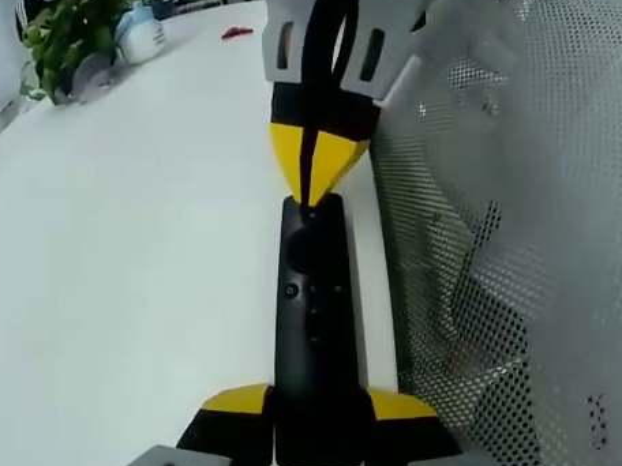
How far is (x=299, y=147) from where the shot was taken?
14.8 cm

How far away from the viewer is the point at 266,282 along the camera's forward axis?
0.539ft

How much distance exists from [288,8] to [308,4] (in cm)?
1.2

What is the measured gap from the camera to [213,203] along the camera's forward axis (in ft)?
0.668

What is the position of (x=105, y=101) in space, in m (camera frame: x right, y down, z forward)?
(-0.358, -0.232, 0.369)

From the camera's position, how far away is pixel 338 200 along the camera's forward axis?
0.586 feet

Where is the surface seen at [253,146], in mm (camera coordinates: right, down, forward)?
(-51, -76, 243)

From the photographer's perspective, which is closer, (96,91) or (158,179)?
(158,179)

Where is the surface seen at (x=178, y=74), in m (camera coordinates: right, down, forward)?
(-0.221, -0.264, 0.388)

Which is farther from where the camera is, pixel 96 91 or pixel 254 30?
pixel 254 30

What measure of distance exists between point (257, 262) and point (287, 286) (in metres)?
0.037

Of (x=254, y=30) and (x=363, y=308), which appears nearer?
(x=363, y=308)

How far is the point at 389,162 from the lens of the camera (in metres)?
0.227

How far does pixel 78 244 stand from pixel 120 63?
645 millimetres

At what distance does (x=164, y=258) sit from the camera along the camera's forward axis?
0.176 metres

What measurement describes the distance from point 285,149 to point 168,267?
106 mm

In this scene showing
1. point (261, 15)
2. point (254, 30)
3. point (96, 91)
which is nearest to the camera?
point (96, 91)

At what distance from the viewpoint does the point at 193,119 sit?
28.4 cm

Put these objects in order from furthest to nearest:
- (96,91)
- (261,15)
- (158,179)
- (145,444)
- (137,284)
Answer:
(261,15), (96,91), (158,179), (137,284), (145,444)

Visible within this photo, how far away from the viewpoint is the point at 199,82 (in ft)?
1.155

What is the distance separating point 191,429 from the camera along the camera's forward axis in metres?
0.066

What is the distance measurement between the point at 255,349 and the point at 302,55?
0.151 m

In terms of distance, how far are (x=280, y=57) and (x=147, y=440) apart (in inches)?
8.44
